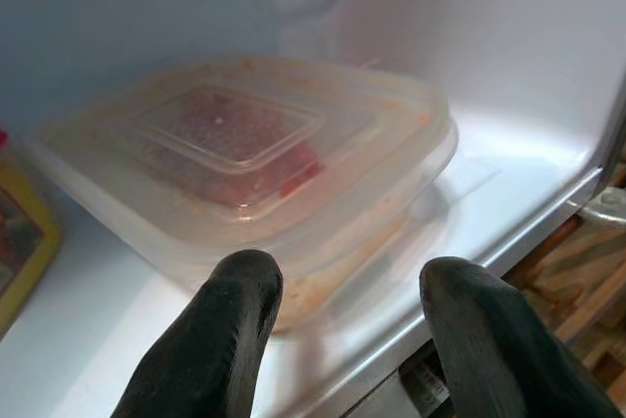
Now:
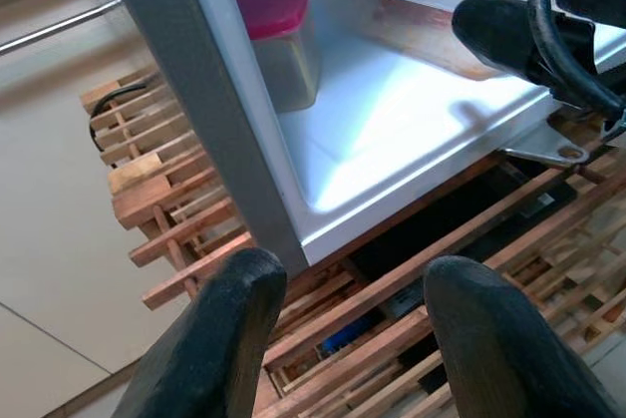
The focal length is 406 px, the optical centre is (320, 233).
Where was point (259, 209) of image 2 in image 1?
out of view
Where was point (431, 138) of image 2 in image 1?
out of view
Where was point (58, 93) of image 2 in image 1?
out of view
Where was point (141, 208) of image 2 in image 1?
out of view
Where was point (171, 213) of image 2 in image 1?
out of view
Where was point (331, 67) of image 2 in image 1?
[49, 279]
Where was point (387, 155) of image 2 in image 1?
out of view
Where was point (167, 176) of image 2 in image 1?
out of view
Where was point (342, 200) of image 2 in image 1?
out of view
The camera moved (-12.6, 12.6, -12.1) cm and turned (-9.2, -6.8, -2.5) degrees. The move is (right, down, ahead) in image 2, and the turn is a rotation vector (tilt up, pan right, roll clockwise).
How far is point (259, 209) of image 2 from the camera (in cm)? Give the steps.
In image 1: out of view, so can't triangulate
Depth by eye ~ 20.5 cm
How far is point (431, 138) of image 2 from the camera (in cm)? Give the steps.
In image 1: out of view, so can't triangulate
Depth by eye ~ 27.1 cm
